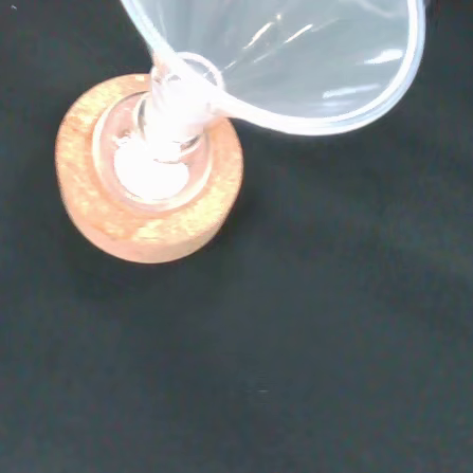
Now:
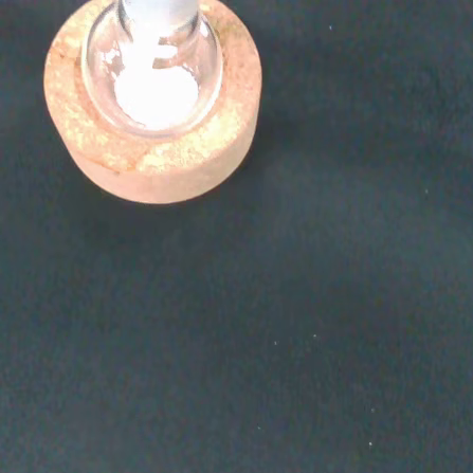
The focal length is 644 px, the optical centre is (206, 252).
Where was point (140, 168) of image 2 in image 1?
[134, 238]
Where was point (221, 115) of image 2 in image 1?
[206, 200]
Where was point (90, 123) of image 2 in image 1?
[94, 192]
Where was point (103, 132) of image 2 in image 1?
[105, 203]
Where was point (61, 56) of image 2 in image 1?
[74, 130]
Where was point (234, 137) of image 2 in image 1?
[215, 220]
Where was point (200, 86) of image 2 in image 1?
[192, 174]
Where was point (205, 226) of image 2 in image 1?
[179, 288]
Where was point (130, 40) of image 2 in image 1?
[143, 138]
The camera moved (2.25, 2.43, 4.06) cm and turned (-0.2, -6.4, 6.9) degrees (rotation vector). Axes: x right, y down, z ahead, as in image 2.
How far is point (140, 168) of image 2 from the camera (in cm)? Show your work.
In image 1: (134, 238)
Lens distortion: small
Without the rotation = (134, 238) rotated by (0.2, 6.4, -6.9) degrees = (205, 240)
Disparity in y = 240 − 168 = 72 px
Pixels from centre = 240 − 252 = -12 px
Depth = (focal length × move down − pixels from centre × move ahead) / disparity = (644 × 2.43 − (-12) × 4.06) / 72 = (1564.92 − (-48.72)) / 72 = 1613.64 / 72 = 22.4 cm
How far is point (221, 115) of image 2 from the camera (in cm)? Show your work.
In image 1: (206, 200)
Lens distortion: small
Without the rotation = (206, 200) rotated by (0.2, 6.4, -6.9) degrees = (272, 193)
Disparity in y = 193 − 115 = 78 px
Pixels from centre = 193 − 252 = -59 px
Depth = (focal length × move down − pixels from centre × move ahead) / disparity = (644 × 2.43 − (-59) × 4.06) / 78 = (1564.92 − (-239.54)) / 78 = 1804.46 / 78 = 23.1 cm
